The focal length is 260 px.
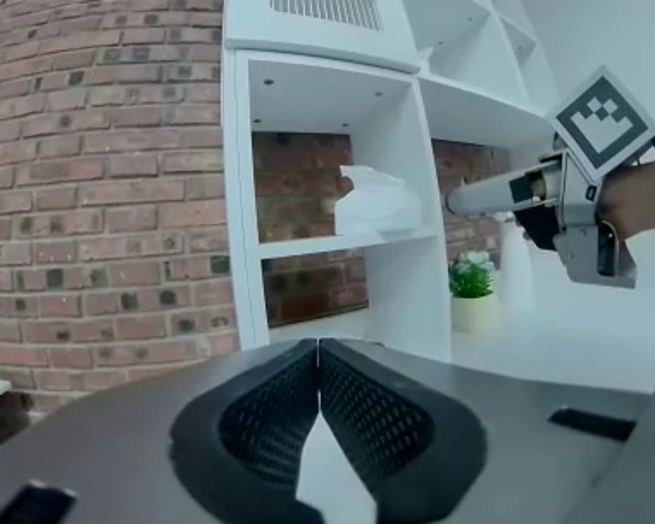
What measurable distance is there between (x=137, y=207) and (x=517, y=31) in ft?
3.81

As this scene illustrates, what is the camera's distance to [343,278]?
25.95 inches

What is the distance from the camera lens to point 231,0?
21.6 centimetres

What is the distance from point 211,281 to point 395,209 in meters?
0.42

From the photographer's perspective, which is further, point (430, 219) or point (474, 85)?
point (474, 85)

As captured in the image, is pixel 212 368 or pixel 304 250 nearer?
pixel 212 368

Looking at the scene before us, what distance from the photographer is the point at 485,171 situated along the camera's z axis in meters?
0.87

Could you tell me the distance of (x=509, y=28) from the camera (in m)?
0.49

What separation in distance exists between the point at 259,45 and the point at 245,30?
0.03m

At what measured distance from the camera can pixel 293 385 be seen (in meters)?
0.10

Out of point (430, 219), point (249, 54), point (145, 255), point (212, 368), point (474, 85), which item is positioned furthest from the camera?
point (474, 85)

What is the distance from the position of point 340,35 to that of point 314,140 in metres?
0.33

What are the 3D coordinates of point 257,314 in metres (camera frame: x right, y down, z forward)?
(-0.074, 0.058, 0.277)

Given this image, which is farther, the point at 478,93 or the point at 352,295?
the point at 352,295

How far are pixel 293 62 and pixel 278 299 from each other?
1.562ft

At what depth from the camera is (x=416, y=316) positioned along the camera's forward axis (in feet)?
1.43

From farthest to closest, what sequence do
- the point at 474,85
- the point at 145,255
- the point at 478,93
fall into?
the point at 474,85 > the point at 145,255 > the point at 478,93

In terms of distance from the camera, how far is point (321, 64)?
0.921 feet

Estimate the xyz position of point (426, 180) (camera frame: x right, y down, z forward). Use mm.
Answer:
(150, -119, 363)

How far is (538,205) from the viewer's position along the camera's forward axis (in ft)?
0.62

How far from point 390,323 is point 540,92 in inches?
35.05

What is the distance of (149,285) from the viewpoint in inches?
19.10

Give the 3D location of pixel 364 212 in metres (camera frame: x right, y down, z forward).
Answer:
(0.048, -0.062, 0.325)
